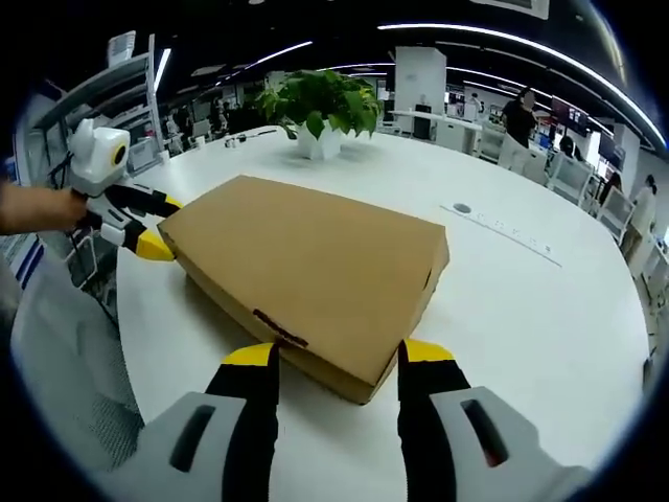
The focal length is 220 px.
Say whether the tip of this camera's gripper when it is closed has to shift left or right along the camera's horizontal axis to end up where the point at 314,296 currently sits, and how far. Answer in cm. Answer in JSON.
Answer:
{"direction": "left", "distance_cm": 2.4}

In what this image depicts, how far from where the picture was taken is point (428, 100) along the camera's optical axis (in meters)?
4.13

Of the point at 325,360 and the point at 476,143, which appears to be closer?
the point at 325,360

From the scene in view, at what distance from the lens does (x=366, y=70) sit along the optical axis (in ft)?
15.36

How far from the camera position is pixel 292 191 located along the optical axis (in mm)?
232

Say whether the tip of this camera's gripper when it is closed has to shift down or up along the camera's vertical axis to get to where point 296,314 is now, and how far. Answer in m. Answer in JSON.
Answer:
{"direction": "up", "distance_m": 0.019}

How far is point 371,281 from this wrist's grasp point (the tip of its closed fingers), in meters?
0.04

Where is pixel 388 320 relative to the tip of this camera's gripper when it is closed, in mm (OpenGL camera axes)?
(17, 17, 18)

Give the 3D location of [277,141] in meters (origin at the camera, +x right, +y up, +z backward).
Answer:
(-0.276, 0.504, -0.942)

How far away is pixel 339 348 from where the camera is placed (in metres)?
0.10

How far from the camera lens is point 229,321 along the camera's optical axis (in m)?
0.21

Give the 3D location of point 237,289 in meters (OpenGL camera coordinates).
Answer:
(-0.062, -0.026, -0.128)

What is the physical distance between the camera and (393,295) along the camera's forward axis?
0.12m

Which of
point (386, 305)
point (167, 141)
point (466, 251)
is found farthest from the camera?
point (167, 141)

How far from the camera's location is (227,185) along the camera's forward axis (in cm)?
26.0

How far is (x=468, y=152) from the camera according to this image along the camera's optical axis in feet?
8.38

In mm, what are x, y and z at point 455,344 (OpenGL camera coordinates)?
(121, -99, -184)

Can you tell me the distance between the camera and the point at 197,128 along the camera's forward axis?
4.00 metres

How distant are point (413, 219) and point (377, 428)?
182 millimetres

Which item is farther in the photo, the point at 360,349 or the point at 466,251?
the point at 466,251

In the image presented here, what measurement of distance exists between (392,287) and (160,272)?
35.3cm

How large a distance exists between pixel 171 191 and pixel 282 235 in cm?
66.1

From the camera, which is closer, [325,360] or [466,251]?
[325,360]

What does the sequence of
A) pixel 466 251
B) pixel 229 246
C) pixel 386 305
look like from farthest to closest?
pixel 466 251 > pixel 229 246 > pixel 386 305

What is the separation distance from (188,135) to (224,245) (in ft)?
19.47

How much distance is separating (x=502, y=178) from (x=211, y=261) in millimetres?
829
